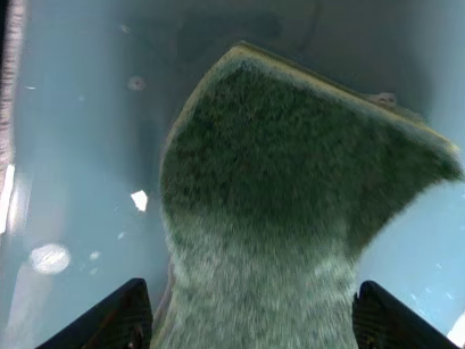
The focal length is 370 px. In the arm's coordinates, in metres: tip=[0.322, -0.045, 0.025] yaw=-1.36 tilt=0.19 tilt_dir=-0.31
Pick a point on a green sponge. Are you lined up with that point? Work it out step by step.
Green sponge: pixel (285, 191)
Spot straight below the gripper: (247, 284)
Gap right in the picture ~ 0.010 m
Gap up in the picture ~ 0.027 m
Picture right, in the arm's axes = (cos(yaw), sin(yaw)) = (cos(-1.36), sin(-1.36)) = (0.209, -0.978)
Picture up, in the arm's axes = (-sin(yaw), cos(yaw)) = (0.978, 0.209)
Move = gap right * picture right + gap up * picture up = 0.010 * (0.209, -0.978) + 0.027 * (0.978, 0.209) = (0.028, -0.004) m
New position = tip + move = (0.322, -0.045) + (0.028, -0.004) = (0.350, -0.049) m
Length of the move = sqrt(0.028**2 + (-0.004)**2) = 0.028 m
Lined up (within 0.02 m)? 0.028 >= 0.02, so no
